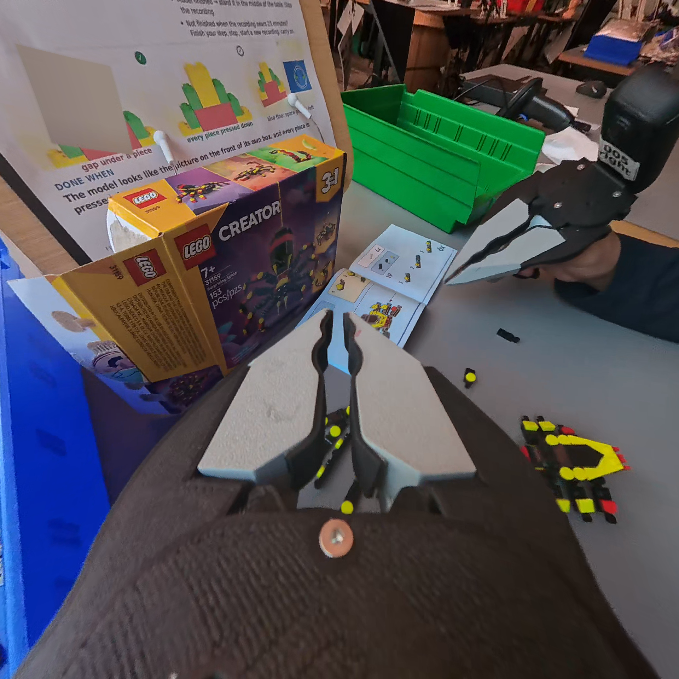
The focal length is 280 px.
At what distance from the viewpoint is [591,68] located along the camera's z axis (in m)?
1.886

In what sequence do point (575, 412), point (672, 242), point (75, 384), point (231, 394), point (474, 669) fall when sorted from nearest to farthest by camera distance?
point (474, 669)
point (231, 394)
point (75, 384)
point (575, 412)
point (672, 242)

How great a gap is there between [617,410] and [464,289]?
0.185 metres

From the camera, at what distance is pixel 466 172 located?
0.352 metres

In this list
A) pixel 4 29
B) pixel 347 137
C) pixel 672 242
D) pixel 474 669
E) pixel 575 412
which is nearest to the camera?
pixel 474 669

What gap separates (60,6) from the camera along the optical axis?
160mm

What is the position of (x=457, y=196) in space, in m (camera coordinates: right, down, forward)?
(0.156, -0.190, 0.377)

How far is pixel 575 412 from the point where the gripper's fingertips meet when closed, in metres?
0.254

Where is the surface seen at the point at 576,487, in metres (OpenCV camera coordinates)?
(0.169, 0.105, 0.203)

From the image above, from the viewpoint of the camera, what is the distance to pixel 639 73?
18.2 cm

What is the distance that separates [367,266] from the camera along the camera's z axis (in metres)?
0.350

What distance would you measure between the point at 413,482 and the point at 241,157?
8.54 inches

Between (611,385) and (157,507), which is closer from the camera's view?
(157,507)

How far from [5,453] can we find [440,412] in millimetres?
157

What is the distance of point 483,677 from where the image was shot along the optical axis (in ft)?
0.121

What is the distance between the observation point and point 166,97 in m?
0.205

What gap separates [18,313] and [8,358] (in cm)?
4.4

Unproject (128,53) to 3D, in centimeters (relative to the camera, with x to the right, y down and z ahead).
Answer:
(-13.7, -18.6, 18.5)

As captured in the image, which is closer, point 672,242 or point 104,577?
point 104,577

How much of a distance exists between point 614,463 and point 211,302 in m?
0.297

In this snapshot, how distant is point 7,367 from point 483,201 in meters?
0.483

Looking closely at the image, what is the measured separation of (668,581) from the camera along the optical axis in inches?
7.41

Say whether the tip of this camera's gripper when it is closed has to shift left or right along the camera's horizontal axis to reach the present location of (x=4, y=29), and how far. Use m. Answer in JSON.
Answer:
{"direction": "left", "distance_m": 0.173}

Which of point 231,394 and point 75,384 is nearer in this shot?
point 231,394

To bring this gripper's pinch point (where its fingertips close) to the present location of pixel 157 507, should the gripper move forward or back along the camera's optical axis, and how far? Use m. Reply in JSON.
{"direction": "back", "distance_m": 0.094}

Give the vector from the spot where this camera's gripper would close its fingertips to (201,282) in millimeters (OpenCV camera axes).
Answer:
(-82, -19, 18)

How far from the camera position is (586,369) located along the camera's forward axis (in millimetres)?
292
